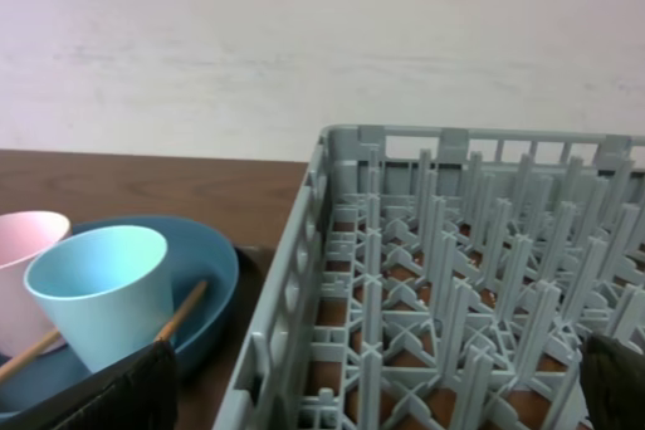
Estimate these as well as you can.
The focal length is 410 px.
1. If the gripper swept sideways toward the pink cup at x=13, y=237, which of its sides, left or right, would the gripper reach last, as seen from the camera?
Left
2. From the wrist camera's view, on which side of the gripper, right or left, could another object sit while sharing the light-blue cup at x=99, y=278's side?
Left
